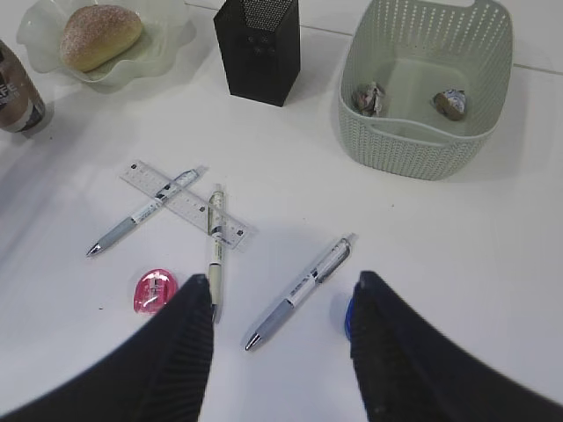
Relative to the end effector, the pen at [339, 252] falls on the right.
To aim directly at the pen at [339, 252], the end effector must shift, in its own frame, down.
